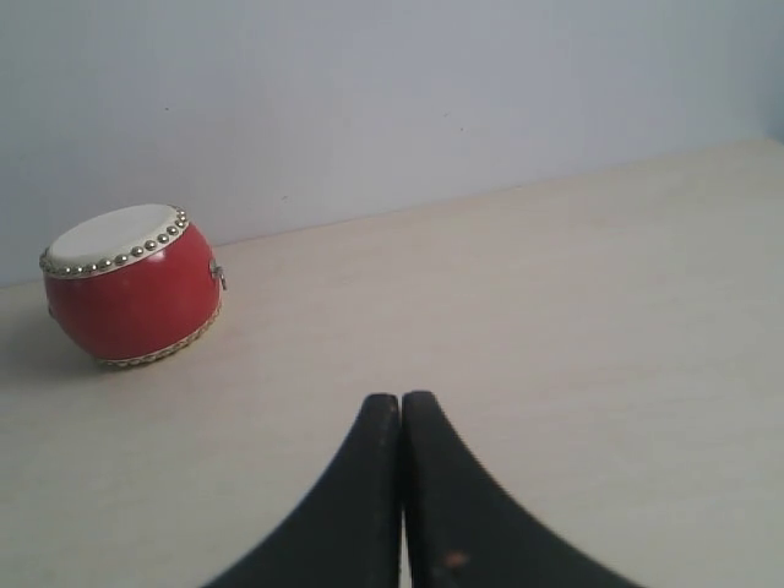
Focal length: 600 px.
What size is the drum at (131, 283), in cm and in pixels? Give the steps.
Real size ≈ 14.0 cm
Edges: (97, 217), (169, 354)
Size in pixels = √((169 - 97)² + (354 - 217)²) = 155 px
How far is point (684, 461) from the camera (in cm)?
33.4
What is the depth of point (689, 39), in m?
0.621
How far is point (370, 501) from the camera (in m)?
0.079
